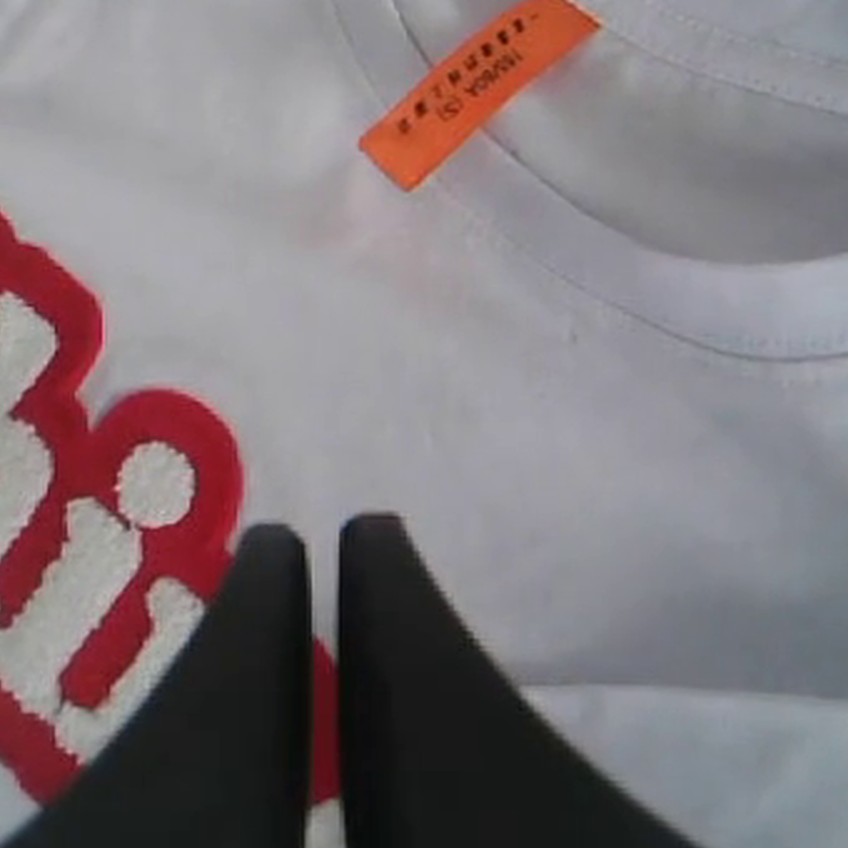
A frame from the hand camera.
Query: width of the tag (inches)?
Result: 0.6
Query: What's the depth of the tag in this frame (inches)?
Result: 9.5
